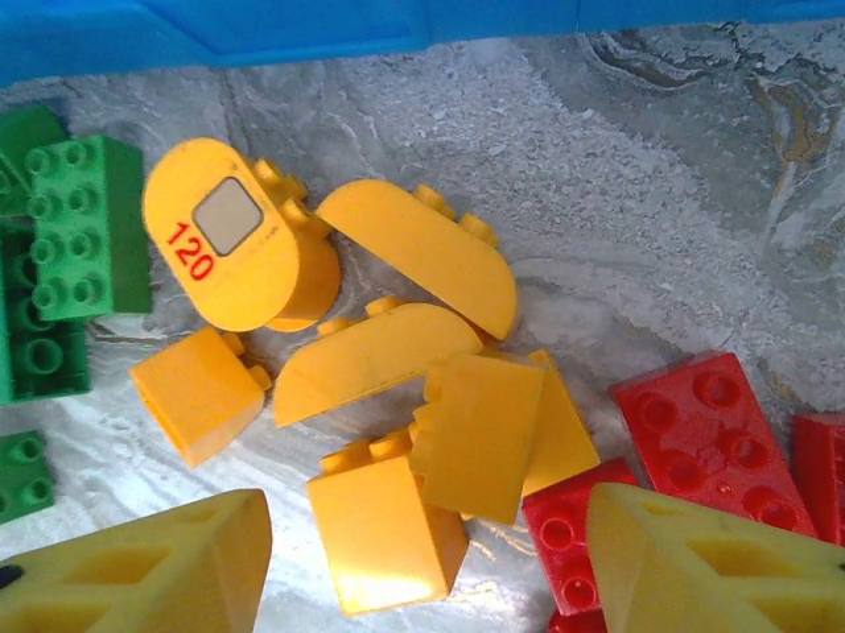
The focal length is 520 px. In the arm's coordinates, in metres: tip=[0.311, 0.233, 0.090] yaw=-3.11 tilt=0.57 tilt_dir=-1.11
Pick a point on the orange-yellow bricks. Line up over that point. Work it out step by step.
Orange-yellow bricks: at (475, 422)
Going straight down, the gripper lands at: (441, 498)
Offset right in the picture ≈ 0.007 m
Offset up in the picture ≈ 0.015 m
Picture right, in the arm's axes = (cos(yaw), sin(yaw)) = (cos(-3.11), sin(-3.11)) = (-1.000, -0.032)
Picture up, in the arm's axes = (-sin(yaw), cos(yaw)) = (0.032, -1.000)
Move = offset right × picture right + offset up × picture up = 0.007 × (-1.000, -0.032) + 0.015 × (0.032, -1.000) = (-0.007, -0.015) m
Goal = tip + move = (0.311, 0.233) + (-0.007, -0.015) = (0.304, 0.218) m
Distance to move = √((-0.007)² + (-0.015)²) = 0.017 m
Lined up to begin with (within 0.02 m)? 0.017 < 0.02, so yes
